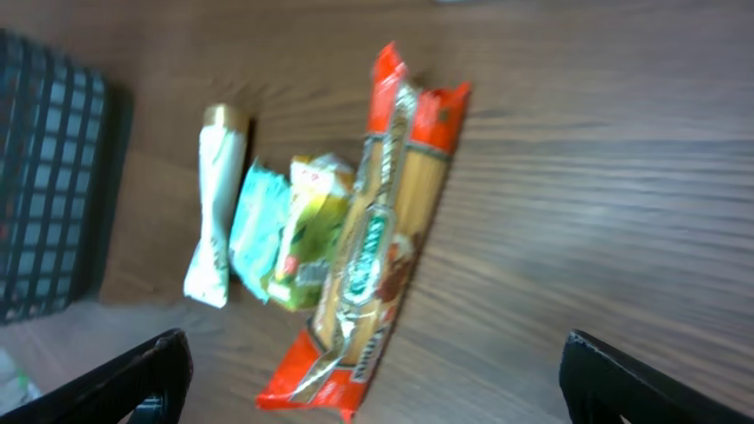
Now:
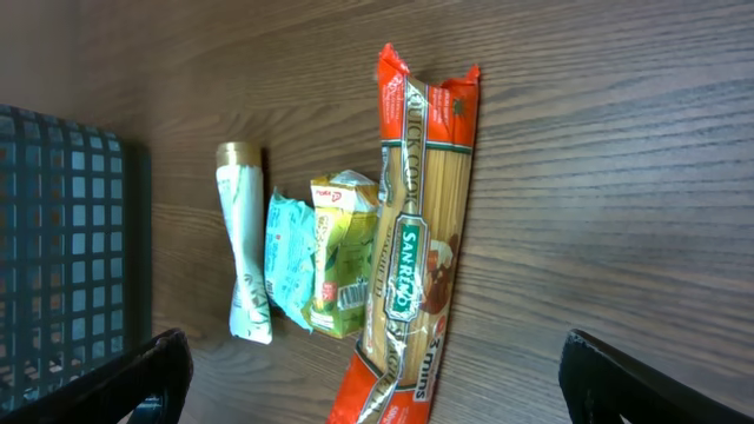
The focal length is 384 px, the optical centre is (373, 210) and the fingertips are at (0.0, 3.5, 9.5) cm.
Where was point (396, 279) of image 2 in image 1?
[355, 264]
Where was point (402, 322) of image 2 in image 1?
[353, 305]
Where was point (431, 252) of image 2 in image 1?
[393, 245]
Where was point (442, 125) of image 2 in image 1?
[426, 129]
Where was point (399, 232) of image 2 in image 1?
[366, 221]
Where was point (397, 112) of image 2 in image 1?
[385, 109]
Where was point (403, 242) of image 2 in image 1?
[368, 231]
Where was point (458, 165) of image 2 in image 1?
[433, 169]
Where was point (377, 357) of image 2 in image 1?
[324, 334]
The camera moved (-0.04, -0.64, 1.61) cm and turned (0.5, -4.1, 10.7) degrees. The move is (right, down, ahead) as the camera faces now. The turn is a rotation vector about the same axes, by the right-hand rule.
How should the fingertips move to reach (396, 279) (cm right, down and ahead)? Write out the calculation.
Match in image 1: (355, 264)
Lens distortion: small
Without the rotation = (355, 264) rotated by (-0.5, 4.1, -10.7) degrees = (393, 267)
Shift in y = 267 - 279 = -12 px
Pixels from centre = 267 - 210 = 57 px
Depth = (focal length * move down - pixels from centre * move ahead) / shift = (384 * (-0.64) - 57 * 1.61) / (-12) = (-245.76 - 91.77) / (-12) = -337.53 / (-12) = 28.1 cm
Right of the camera = (x - centre x) * depth / focal length = (396 - 373) * 28.1 / 384 = 1.7 cm
Down from the camera = (y - centre y) * depth / focal length = (279 - 210) * 28.1 / 384 = 5.0 cm
From the fingertips = (right, down, depth) - fingertips = (1.7, 5.0, 28.1) - (0.0, 3.5, 9.5) = (1.7, 1.5, 18.6) cm
Between the fingers? no
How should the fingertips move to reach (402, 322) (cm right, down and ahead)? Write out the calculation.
Match in image 1: (353, 305)
Lens distortion: small
Without the rotation = (353, 305) rotated by (-0.5, 4.1, -10.7) degrees = (399, 308)
Shift in y = 308 - 322 = -14 px
Pixels from centre = 308 - 210 = 98 px
Depth = (focal length * move down - pixels from centre * move ahead) / shift = (384 * (-0.64) - 98 * 1.61) / (-14) = (-245.76 - 157.78) / (-14) = -403.54 / (-14) = 28.8 cm
Right of the camera = (x - centre x) * depth / focal length = (402 - 373) * 28.8 / 384 = 2.2 cm
Down from the camera = (y - centre y) * depth / focal length = (322 - 210) * 28.8 / 384 = 8.4 cm
From the fingertips = (right, down, depth) - fingertips = (2.2, 8.4, 28.8) - (0.0, 3.5, 9.5) = (2.2, 4.9, 19.3) cm
Between the fingers? no
